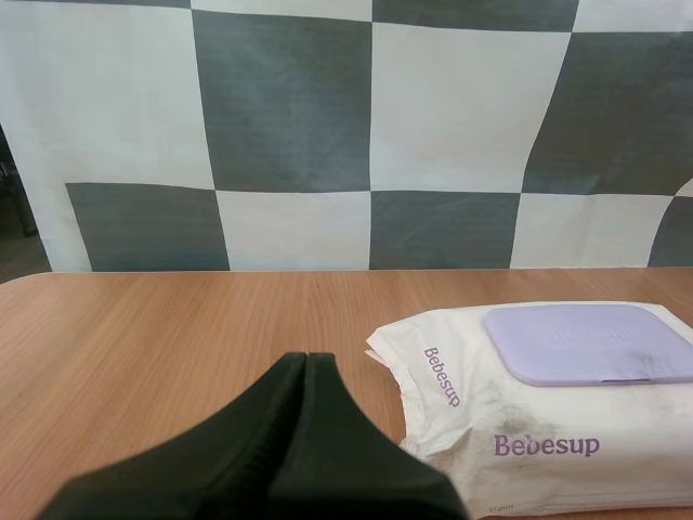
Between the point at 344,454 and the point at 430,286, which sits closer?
the point at 344,454

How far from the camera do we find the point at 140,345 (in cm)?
34.4

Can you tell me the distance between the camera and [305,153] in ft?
1.289

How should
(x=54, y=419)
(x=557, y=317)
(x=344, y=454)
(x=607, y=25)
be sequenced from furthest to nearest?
(x=607, y=25) → (x=54, y=419) → (x=557, y=317) → (x=344, y=454)

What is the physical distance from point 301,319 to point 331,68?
21.8cm

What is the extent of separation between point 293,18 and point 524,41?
0.610 ft

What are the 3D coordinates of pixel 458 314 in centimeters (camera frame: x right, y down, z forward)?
(6.8, 3.6, 27.4)

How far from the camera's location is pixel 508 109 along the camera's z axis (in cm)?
37.0

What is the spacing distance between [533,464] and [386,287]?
0.785ft

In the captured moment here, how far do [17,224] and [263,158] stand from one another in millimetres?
1870

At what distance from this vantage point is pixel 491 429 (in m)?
0.195

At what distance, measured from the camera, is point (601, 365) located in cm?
21.5

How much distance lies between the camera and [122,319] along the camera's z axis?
37.4 centimetres

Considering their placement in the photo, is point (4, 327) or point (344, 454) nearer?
point (344, 454)

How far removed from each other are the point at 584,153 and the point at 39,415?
48.9 cm

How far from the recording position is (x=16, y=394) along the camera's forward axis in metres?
0.297

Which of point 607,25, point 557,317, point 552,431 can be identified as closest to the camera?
point 552,431

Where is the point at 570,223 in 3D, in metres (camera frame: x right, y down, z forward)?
(0.225, -0.037, 0.437)

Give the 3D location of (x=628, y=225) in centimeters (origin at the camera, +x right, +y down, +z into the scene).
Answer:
(28.8, -3.5, 43.9)

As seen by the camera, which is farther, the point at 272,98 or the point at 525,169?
the point at 525,169

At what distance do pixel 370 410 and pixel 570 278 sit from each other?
0.890 feet

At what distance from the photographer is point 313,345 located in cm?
34.3

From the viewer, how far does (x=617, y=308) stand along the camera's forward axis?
267mm
